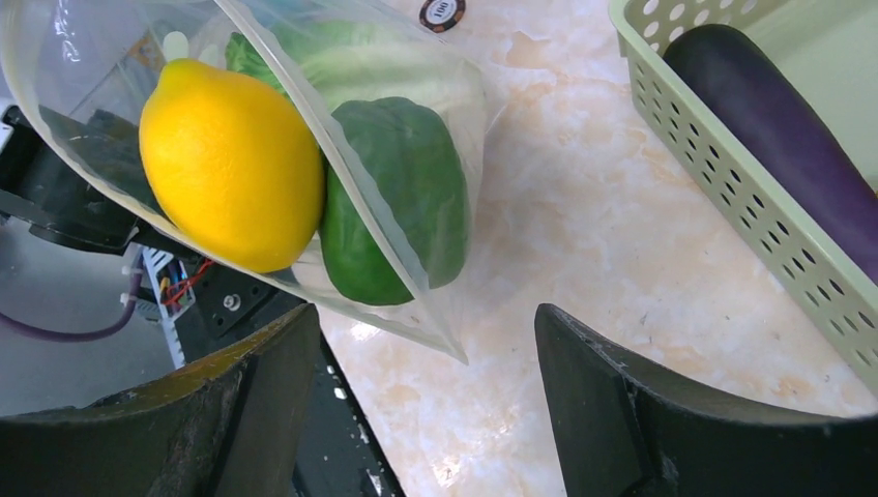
<question>Camera distance of the purple eggplant in cm? Digits only.</question>
<answer>22.2</answer>
<question>How far should you strafe to line up with the purple eggplant in cm? Digits only. Count right as positive.</question>
<answer>14.6</answer>
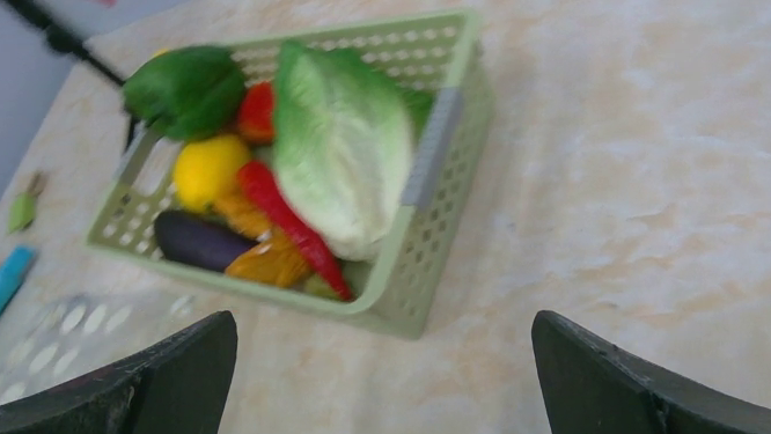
<question>Camera distance of the eggplant in cm? Digits only.</question>
<answer>38.8</answer>
<question>How far should you strafe to line up with the cabbage in cm? Digits only. Positive means right.</question>
<answer>-2.4</answer>
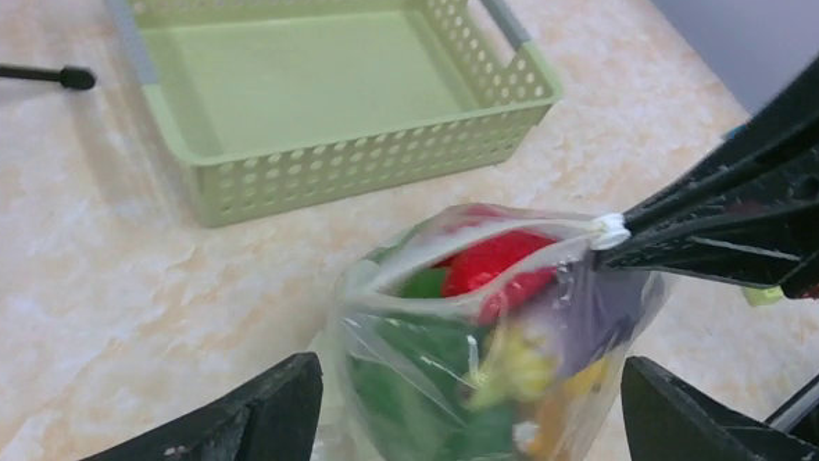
<question>Camera distance of the bag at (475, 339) in cm? Digits only.</question>
<answer>21.1</answer>
<question>How far should you strafe to line up with the basket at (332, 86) in cm? Digits only. Count right as positive.</question>
<answer>-11.4</answer>
